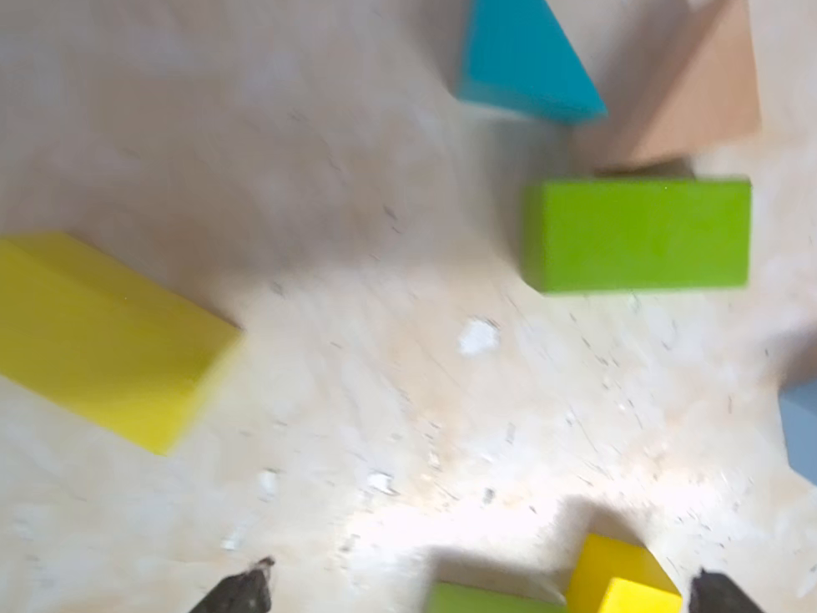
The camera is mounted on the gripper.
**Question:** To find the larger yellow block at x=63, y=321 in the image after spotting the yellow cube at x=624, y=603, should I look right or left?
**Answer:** left

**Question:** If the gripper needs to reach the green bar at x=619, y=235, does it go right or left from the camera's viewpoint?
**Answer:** right

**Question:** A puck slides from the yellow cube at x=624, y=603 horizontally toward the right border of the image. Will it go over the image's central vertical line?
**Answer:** no

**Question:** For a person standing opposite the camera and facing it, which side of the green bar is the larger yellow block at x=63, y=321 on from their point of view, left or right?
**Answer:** right

